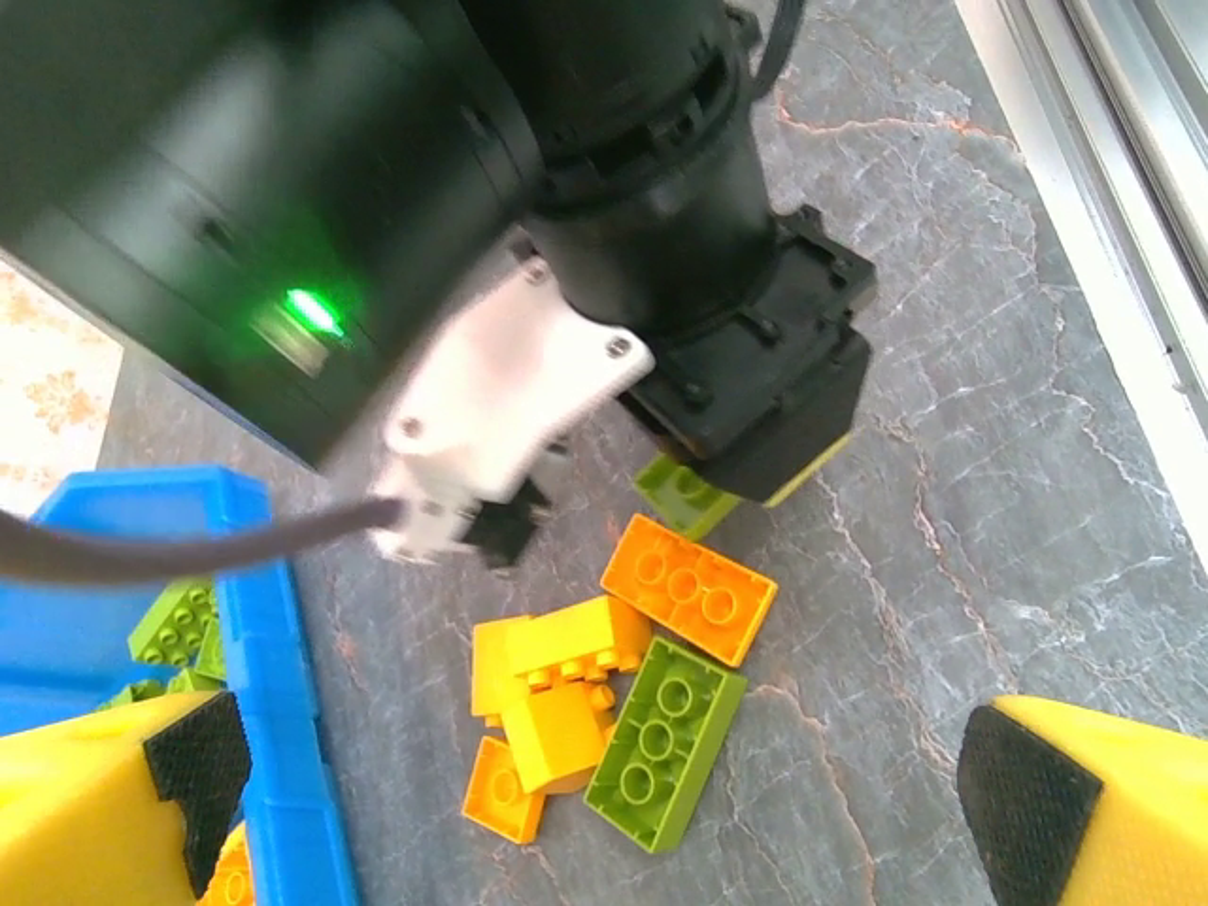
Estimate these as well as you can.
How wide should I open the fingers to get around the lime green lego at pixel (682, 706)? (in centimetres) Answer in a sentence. To grasp the lime green lego at pixel (682, 706), the gripper must open about 3.5 cm.
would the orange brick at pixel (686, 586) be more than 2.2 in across no
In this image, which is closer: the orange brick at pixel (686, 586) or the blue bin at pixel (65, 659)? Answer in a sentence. Depth-wise, of the orange brick at pixel (686, 586) and the blue bin at pixel (65, 659), the nearer is the orange brick.
